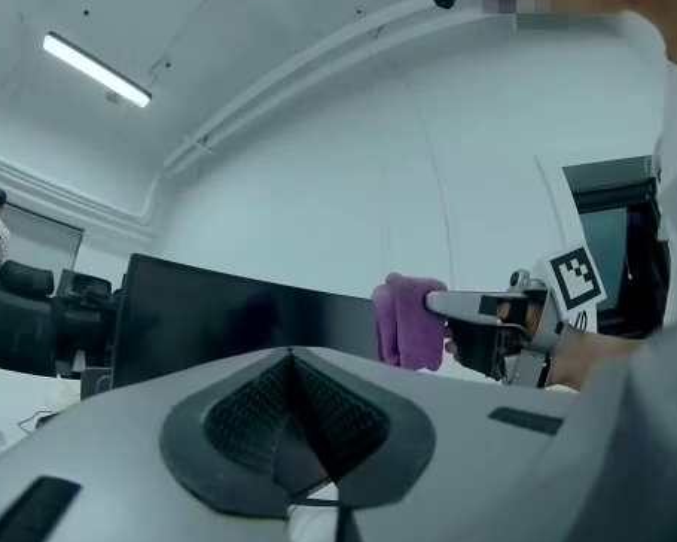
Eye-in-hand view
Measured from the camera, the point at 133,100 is 113 cm away.
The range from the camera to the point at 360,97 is 144 cm.
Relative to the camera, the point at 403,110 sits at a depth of 125 cm.
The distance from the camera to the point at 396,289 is 26 cm.
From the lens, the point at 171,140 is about 228 cm away.
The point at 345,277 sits 126 cm from the camera.
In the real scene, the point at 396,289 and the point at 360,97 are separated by 178 cm, point to point.
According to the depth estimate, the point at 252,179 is 187 cm from the camera.
